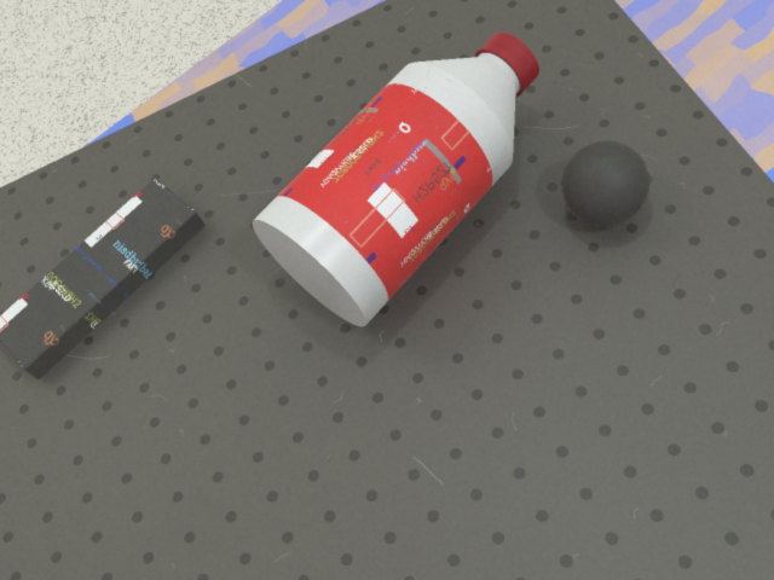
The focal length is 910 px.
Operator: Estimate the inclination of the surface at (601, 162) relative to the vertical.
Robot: ~82°.
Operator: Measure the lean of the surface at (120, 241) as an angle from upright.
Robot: ~90°.
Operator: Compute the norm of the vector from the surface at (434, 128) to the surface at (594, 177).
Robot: ~0.07 m.
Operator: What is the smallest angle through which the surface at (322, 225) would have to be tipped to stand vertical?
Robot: ~74°.
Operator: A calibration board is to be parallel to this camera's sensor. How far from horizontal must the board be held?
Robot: ~32°.
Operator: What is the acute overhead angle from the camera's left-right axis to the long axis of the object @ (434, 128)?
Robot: ~48°.
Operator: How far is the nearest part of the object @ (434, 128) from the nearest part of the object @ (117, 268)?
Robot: ~0.06 m.
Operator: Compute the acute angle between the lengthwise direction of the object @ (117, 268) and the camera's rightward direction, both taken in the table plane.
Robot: ~45°.
